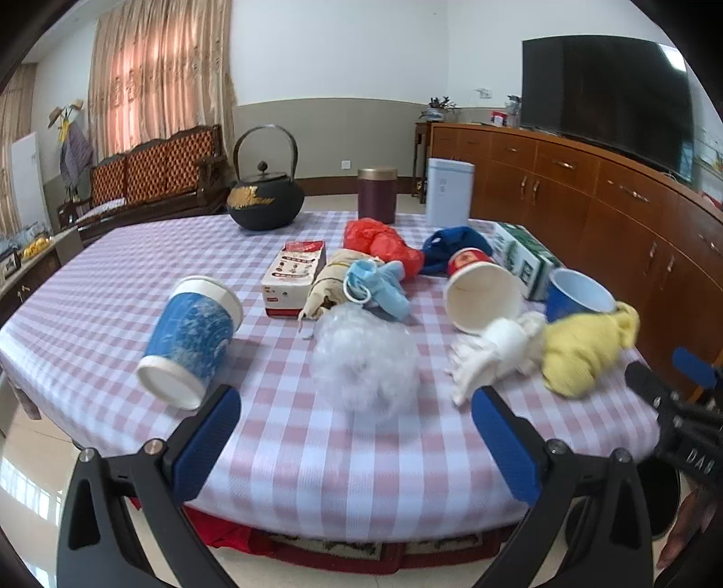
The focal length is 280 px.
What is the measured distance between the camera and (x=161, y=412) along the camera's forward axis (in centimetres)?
16.2

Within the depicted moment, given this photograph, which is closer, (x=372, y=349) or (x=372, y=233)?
(x=372, y=349)

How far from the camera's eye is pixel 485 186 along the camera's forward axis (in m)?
1.401

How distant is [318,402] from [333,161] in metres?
2.598

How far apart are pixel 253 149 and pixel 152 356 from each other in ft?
8.566

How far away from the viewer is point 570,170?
782 mm

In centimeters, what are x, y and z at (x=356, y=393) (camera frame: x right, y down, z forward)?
(0.2, 4.9, 15.6)

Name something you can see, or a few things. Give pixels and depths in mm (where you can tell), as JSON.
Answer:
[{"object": "blue paper cup", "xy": [191, 337], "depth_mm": 161}, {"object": "yellow cloth", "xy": [583, 351], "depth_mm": 156}, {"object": "knotted white tissue", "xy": [497, 355], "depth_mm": 172}, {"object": "black kettle", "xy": [264, 204], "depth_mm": 416}, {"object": "clear plastic wad", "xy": [366, 362]}, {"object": "checked table", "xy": [90, 290]}]

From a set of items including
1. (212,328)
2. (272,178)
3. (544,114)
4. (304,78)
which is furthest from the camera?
(304,78)

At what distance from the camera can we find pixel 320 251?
30.6 cm

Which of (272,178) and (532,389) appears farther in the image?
(272,178)

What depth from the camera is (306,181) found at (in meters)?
2.407

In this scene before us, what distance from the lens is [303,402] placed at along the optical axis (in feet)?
0.597

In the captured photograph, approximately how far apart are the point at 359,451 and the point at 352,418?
0.082ft

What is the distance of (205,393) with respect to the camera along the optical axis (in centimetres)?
18.1

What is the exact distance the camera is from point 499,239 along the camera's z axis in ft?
1.133

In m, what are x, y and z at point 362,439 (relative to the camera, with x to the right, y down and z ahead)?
(0.006, 0.082, 0.158)

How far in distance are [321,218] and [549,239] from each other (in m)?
1.092
